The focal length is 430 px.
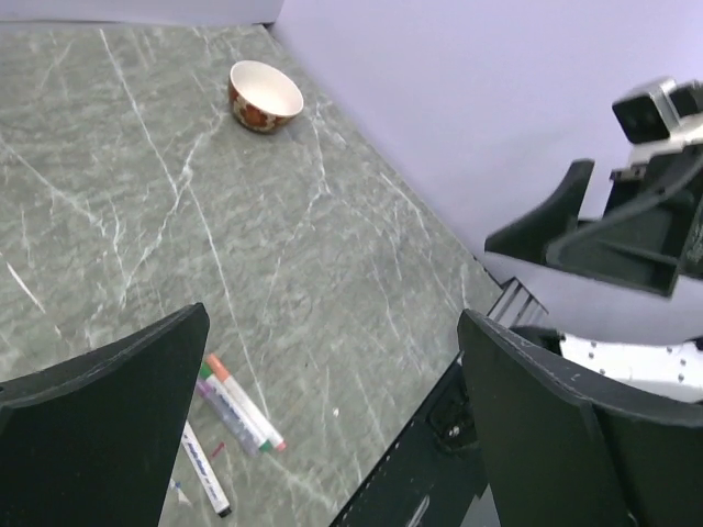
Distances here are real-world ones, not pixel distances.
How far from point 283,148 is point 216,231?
0.705 ft

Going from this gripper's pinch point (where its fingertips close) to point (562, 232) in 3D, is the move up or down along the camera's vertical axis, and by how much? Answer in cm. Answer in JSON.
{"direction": "up", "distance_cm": 4.7}

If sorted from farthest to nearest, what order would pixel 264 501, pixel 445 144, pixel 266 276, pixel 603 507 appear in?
pixel 445 144 > pixel 266 276 > pixel 264 501 > pixel 603 507

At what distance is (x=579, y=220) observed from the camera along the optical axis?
37.7 cm

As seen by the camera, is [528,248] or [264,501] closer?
[528,248]

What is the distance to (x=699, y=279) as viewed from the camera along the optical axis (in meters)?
0.322

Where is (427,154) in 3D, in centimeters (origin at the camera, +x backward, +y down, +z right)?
(-80.6, -21.0, 14.6)

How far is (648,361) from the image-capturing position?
51.0 centimetres

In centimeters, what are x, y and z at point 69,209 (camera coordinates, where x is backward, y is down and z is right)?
(-46.1, -6.2, -30.3)

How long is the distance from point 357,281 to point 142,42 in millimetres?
494

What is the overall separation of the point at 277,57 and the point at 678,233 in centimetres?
74.9

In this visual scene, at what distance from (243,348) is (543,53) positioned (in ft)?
1.946

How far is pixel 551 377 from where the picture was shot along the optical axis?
8.6 centimetres

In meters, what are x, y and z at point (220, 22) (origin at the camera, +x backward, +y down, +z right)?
(-0.779, -0.446, -0.237)

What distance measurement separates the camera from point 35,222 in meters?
0.436

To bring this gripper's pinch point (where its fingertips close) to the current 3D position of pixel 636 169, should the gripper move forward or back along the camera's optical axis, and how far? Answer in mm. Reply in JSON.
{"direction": "forward", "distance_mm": 187}

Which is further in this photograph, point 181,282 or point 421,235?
point 421,235

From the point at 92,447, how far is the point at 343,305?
498 mm

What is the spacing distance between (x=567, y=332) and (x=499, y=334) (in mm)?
802

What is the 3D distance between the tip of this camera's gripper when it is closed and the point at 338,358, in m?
0.395

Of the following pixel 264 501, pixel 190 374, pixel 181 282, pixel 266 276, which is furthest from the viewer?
pixel 266 276

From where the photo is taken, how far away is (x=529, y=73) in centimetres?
65.0

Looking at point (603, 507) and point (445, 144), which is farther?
point (445, 144)

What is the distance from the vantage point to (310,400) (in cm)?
48.4

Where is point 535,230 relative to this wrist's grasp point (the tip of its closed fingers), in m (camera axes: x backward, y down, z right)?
(-0.219, -0.049, 0.165)

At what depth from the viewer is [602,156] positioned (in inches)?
25.26

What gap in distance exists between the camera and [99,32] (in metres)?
0.619
